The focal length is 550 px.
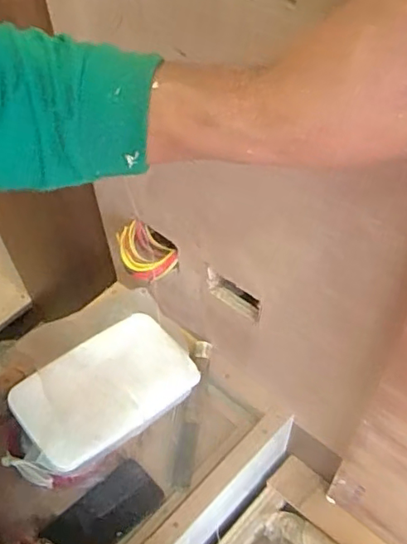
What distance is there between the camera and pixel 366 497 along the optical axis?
0.694 metres

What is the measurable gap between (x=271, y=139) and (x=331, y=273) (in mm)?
226

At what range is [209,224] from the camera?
59.9 cm

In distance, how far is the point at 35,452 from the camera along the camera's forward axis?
624 millimetres

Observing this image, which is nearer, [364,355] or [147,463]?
[364,355]

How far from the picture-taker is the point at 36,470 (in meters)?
0.610

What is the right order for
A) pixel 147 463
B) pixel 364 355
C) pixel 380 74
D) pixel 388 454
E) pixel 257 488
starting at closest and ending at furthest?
1. pixel 380 74
2. pixel 364 355
3. pixel 388 454
4. pixel 147 463
5. pixel 257 488

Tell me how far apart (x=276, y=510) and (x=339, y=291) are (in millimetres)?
418

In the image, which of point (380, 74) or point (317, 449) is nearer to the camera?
point (380, 74)

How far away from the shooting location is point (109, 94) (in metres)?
0.310

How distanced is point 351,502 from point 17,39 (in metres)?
0.678

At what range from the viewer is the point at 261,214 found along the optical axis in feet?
1.724

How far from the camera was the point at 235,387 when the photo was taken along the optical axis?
771 millimetres

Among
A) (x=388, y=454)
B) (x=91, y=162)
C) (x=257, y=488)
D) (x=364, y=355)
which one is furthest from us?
(x=257, y=488)

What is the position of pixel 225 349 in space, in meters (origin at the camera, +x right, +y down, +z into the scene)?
(0.030, 0.109, 0.757)

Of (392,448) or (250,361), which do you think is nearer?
(392,448)

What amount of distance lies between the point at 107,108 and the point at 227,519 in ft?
2.098

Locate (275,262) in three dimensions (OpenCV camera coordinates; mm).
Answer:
(71, -7, 559)

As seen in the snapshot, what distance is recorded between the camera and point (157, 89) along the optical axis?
309mm

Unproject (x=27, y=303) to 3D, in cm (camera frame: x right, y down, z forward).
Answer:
(-45.5, 8.4, 141.0)

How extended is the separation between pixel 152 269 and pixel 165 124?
386mm

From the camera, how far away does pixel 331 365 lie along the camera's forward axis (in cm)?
58.2

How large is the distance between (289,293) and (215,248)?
104mm
